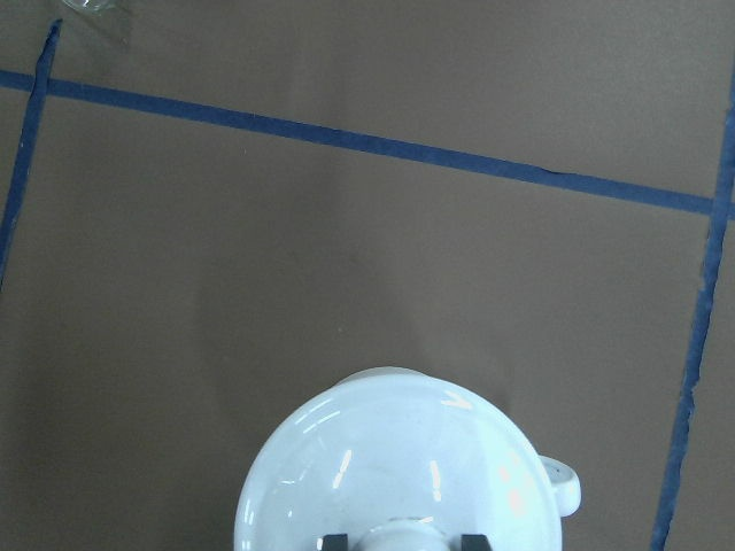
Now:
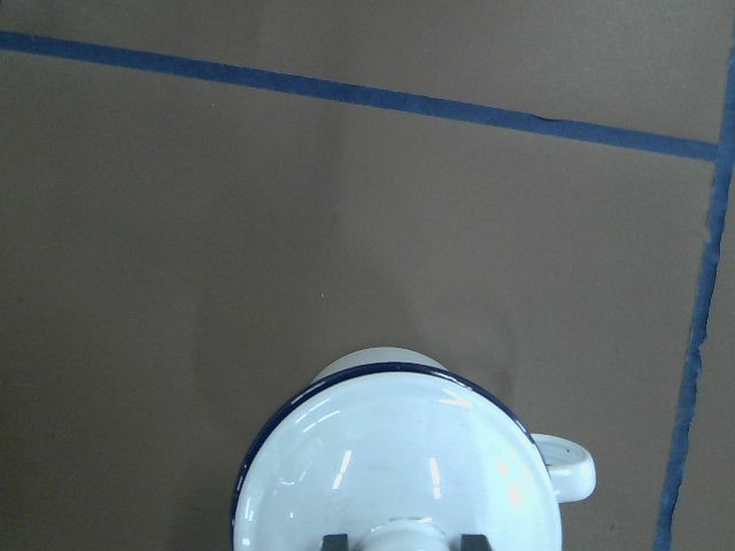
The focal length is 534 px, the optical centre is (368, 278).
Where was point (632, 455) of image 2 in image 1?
[626, 488]
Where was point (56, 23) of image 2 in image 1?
[104, 73]
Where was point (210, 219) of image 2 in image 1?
[239, 257]
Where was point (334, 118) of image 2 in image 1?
[356, 167]
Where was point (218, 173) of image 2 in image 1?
[248, 215]
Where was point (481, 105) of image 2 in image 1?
[492, 157]
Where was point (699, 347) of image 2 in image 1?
[693, 389]
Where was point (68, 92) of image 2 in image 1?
[113, 136]
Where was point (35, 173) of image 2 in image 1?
[80, 210]
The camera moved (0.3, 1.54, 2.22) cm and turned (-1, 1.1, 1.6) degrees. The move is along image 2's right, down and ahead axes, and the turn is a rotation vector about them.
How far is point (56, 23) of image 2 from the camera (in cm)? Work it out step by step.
Same point in image 1: (104, 73)
Lens distortion: small
With the camera's turn undone = (104, 73) rotated by (1, -1.1, -1.6) degrees = (83, 68)
Parallax in y = 68 - 23 = 45 px
Pixels from centre = 68 - 278 = -210 px
Depth = (focal length × move down - pixels from centre × move ahead) / parallax = (534 × 1.54 - (-210) × 2.22) / 45 = (822.36 - (-466.2)) / 45 = 1288.56 / 45 = 28.6 cm
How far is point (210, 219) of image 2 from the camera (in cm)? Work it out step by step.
Same point in image 1: (239, 257)
Lens distortion: small
With the camera's turn undone = (239, 257) rotated by (1, -1.1, -1.6) degrees = (227, 251)
Parallax in y = 251 - 219 = 32 px
Pixels from centre = 251 - 278 = -27 px
Depth = (focal length × move down - pixels from centre × move ahead) / parallax = (534 × 1.54 - (-27) × 2.22) / 32 = (822.36 - (-59.94)) / 32 = 882.3 / 32 = 27.6 cm
